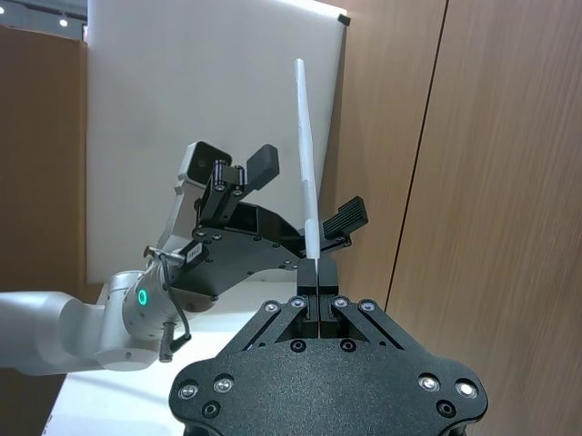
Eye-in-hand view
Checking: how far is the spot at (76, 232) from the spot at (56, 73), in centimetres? 31.6
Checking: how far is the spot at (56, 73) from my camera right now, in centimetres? 66.3
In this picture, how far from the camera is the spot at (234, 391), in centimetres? 10.1
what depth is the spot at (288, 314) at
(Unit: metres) 0.146
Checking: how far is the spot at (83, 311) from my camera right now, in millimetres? 359
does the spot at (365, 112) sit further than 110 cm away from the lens No.
